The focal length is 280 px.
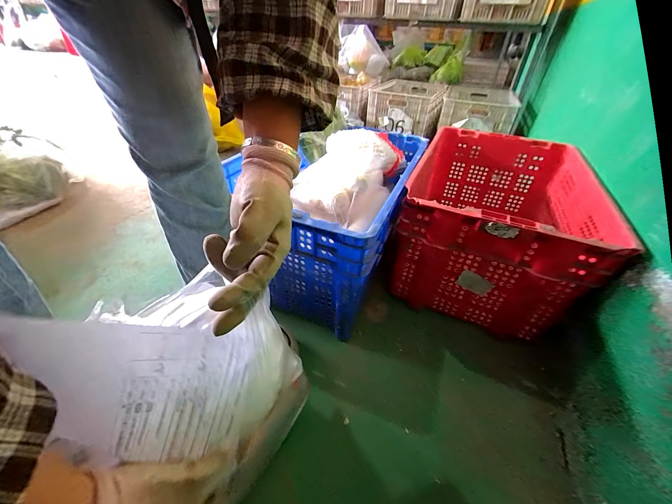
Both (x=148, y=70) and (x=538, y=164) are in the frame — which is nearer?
(x=148, y=70)

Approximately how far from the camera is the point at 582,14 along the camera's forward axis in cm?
110.2

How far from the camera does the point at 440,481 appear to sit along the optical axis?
45.2 cm

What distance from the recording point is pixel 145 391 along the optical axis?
0.230 m

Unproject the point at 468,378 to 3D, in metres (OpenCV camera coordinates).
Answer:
(0.275, 0.261, 0.588)

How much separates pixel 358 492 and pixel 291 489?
11.3 cm

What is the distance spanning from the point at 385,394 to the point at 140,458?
1.388ft

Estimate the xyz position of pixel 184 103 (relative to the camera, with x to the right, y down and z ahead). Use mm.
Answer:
(-177, -175, 334)

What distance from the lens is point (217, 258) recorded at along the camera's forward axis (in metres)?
0.258

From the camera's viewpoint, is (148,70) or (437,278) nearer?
(148,70)

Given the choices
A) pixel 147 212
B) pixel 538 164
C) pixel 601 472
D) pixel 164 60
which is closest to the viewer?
pixel 164 60

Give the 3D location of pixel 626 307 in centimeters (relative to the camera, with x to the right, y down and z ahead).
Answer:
(45.8, 8.8, 44.7)

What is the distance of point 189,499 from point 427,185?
3.227 feet

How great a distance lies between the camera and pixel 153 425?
23.8 cm

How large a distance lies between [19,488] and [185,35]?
1.350 ft

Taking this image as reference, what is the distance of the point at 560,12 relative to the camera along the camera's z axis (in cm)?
132.9

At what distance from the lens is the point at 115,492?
0.674 feet

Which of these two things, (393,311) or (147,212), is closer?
(393,311)

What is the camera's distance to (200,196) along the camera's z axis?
414 millimetres

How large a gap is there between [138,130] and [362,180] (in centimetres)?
40.3

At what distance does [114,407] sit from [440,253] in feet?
1.807

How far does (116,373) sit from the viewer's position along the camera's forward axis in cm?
21.7

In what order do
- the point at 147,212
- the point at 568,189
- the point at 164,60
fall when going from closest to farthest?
the point at 164,60 → the point at 568,189 → the point at 147,212
